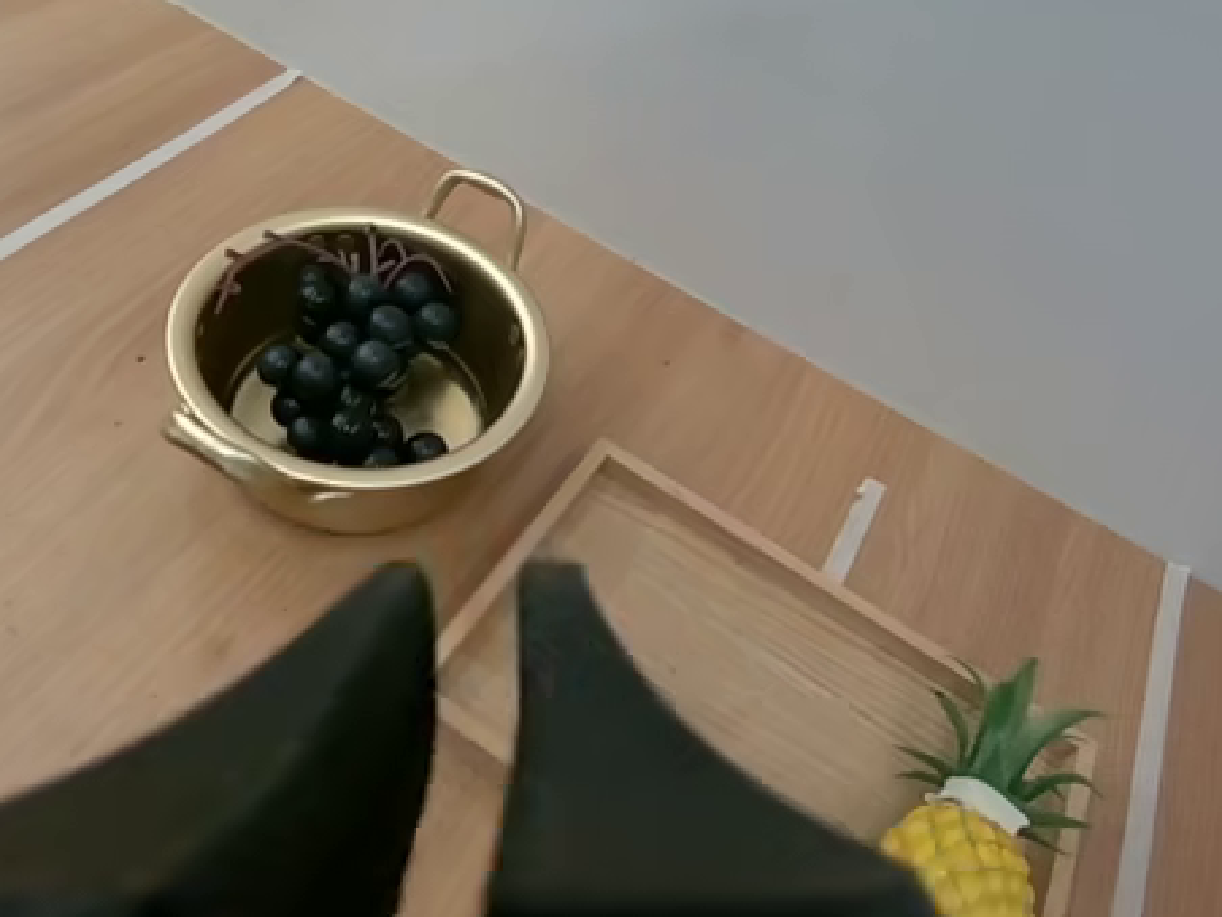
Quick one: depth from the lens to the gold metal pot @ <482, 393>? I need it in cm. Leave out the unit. 52.7
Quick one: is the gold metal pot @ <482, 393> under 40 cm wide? Yes.
